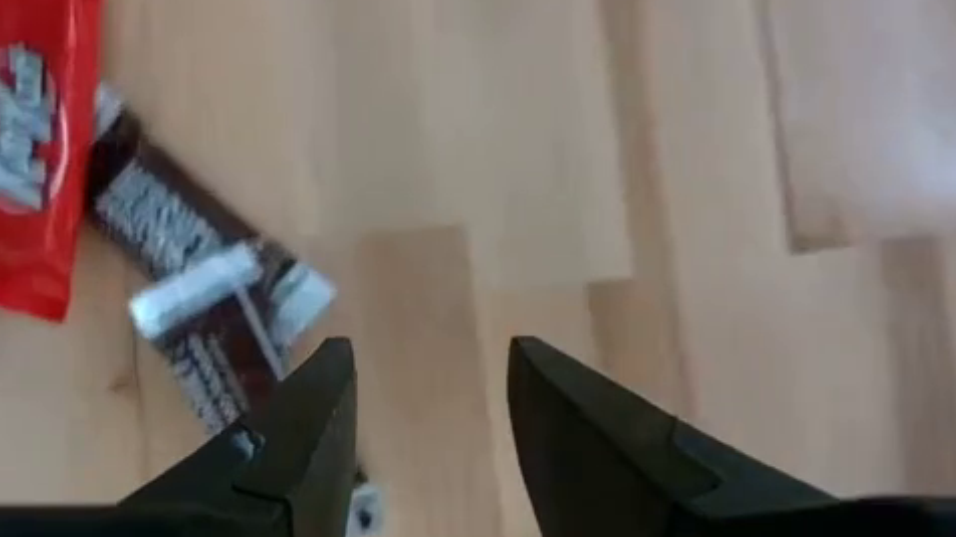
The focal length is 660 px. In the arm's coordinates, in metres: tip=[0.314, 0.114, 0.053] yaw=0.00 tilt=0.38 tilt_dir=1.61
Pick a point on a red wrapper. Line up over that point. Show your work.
Red wrapper: at (31, 67)
Where the gripper would land: (430, 338)
Offset right in the image ≈ -0.094 m
Offset up in the image ≈ 0.064 m
Image right, in the arm's axes = (cos(yaw), sin(yaw)) = (cos(0.00), sin(0.00)) = (1.000, 0.000)
Image up, in the arm's axes = (-sin(yaw), cos(yaw)) = (0.000, 1.000)
Move = offset right × image right + offset up × image up = -0.094 × (1.000, 0.000) + 0.064 × (0.000, 1.000) = (-0.094, 0.064) m
Target = tip + move = (0.314, 0.114) + (-0.094, 0.064) = (0.220, 0.178) m
Length of the move = √((-0.094)² + 0.064²) = 0.114 m
Lined up already (within 0.02 m)? 0.114 ≥ 0.02, so no
